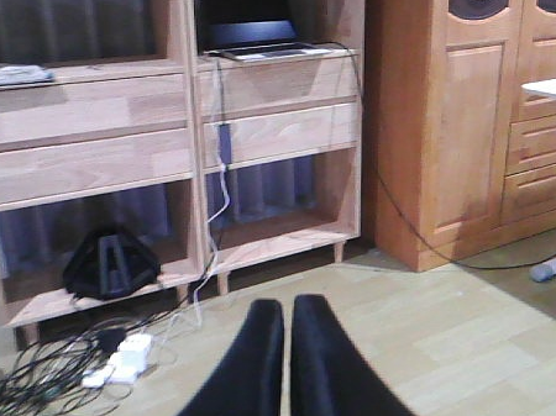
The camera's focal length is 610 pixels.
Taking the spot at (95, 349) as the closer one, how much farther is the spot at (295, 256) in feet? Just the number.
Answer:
1.8
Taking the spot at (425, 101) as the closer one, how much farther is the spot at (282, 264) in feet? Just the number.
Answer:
1.0
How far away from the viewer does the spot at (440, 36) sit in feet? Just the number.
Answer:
6.0
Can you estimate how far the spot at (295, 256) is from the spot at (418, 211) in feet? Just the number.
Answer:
1.6
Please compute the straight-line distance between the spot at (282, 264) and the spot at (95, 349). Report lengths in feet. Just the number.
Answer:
2.4
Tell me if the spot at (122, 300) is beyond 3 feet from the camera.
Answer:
Yes
